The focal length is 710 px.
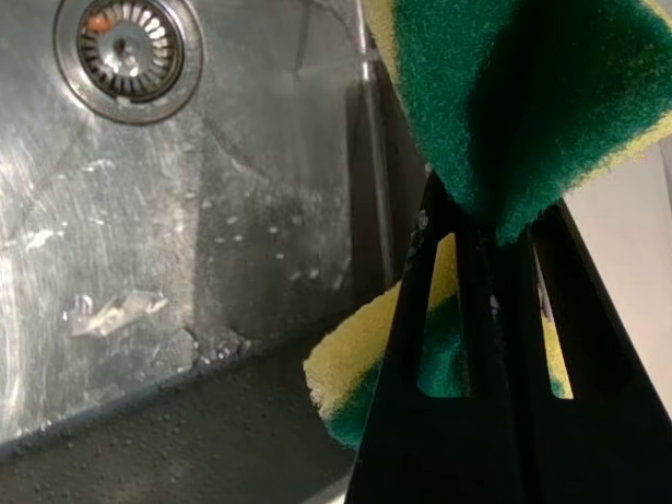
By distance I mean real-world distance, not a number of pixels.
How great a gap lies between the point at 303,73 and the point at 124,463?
33.3cm

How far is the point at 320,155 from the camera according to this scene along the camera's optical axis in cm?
62.9

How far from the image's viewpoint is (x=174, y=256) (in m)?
0.563

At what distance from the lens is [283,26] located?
599mm

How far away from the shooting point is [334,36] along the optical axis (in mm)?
625

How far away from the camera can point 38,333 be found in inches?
20.10

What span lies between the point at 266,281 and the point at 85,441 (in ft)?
0.591

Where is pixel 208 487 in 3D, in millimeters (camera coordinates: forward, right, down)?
(444, -74, 139)

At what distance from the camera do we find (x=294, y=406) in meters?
0.525

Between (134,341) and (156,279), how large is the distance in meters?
0.048

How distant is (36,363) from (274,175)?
226 mm

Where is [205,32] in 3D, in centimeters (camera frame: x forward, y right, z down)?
(56.5, -10.0, -17.3)

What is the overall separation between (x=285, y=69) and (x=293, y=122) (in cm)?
4.5

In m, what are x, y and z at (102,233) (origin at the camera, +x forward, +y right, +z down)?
(0.531, -0.164, -0.014)

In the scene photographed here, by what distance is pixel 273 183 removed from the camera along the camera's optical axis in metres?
0.608

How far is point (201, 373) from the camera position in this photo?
58.1 cm

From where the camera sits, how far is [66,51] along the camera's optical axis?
1.673ft

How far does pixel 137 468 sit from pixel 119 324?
0.113 metres
